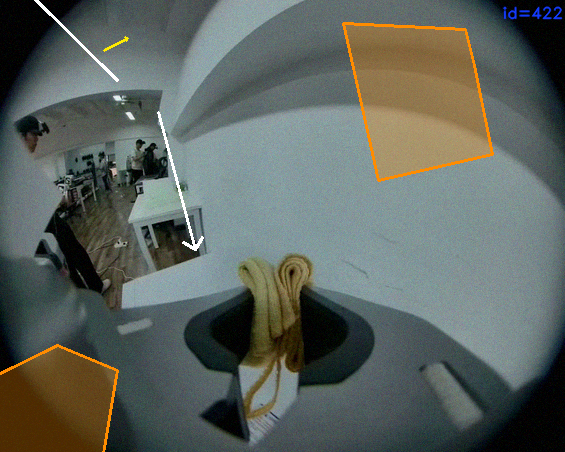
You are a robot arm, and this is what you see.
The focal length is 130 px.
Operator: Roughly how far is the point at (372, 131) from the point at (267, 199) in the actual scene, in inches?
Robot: roughly 13.7 inches
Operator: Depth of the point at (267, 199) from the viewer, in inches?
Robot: roughly 17.7 inches
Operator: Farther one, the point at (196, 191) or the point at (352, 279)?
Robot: the point at (196, 191)
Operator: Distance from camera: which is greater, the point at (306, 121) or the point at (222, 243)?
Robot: the point at (222, 243)
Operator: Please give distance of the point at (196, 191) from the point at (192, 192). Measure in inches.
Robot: roughly 9.7 inches
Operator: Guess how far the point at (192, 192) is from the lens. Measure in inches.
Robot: roughly 51.0 inches
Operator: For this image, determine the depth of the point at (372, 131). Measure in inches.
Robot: roughly 7.9 inches
